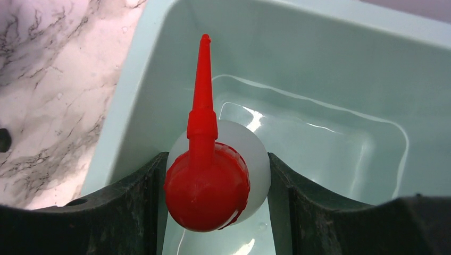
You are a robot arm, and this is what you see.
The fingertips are 90 millimeters off the work surface.
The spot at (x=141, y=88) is 124 millimeters above the work surface.
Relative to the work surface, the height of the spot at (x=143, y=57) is 125 millimeters.
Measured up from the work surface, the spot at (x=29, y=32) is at 0 millimeters.
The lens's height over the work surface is 240 millimeters.
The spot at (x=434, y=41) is 128 millimeters above the work surface.
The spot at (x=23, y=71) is 0 millimeters above the work surface.
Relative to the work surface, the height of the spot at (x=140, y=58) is 125 millimeters.
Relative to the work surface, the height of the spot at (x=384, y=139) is 17 millimeters.
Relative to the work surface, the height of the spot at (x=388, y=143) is 18 millimeters.
